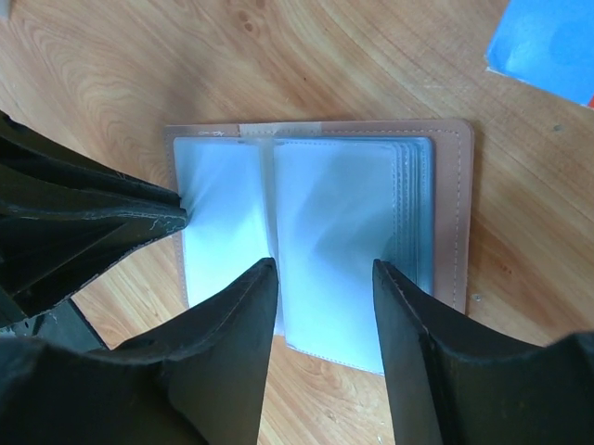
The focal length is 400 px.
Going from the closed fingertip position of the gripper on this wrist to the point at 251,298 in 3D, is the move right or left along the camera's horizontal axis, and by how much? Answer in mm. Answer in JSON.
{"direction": "left", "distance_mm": 18}

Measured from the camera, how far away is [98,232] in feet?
0.58

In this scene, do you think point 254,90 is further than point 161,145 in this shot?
No

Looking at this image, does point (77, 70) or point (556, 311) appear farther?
point (77, 70)

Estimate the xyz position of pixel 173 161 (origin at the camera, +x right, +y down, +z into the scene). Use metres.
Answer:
(-0.065, -0.032, 0.217)

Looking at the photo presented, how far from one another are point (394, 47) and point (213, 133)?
0.10 meters

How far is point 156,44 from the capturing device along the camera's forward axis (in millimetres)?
205

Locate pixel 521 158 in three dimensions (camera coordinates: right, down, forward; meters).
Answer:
(0.072, -0.021, 0.122)

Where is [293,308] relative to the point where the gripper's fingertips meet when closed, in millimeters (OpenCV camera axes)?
(-7, 22, 33)

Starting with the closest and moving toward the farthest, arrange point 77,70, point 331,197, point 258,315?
point 258,315 < point 331,197 < point 77,70

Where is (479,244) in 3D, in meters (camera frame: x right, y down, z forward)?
(0.065, 0.008, 0.137)

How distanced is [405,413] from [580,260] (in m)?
0.08

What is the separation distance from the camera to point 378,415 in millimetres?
185

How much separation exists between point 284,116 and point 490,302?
11.1cm

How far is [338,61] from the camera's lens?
150 millimetres

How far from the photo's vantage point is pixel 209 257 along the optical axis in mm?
214

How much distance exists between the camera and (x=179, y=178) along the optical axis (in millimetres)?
211

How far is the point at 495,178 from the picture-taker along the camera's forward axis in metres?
0.13

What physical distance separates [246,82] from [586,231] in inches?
5.66

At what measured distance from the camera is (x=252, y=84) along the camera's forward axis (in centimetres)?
17.7

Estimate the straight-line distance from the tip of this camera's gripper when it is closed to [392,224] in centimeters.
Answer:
3.4

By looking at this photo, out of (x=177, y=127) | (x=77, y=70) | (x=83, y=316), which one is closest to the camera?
(x=177, y=127)

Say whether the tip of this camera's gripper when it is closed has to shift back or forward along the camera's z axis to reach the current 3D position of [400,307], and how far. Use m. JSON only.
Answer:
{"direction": "back", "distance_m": 0.046}

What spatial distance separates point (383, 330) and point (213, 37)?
0.481ft

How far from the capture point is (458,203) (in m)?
0.14

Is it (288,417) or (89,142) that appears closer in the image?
(288,417)

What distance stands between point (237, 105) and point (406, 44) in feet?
0.27
